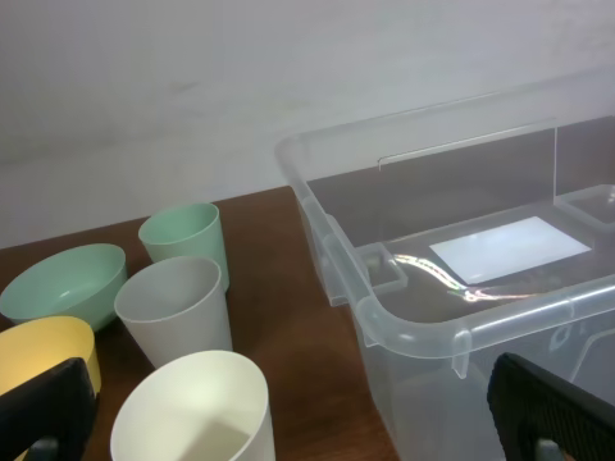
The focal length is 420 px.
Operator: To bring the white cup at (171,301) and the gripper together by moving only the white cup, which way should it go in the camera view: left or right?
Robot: Right.
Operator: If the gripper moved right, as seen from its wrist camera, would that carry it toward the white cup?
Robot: No.
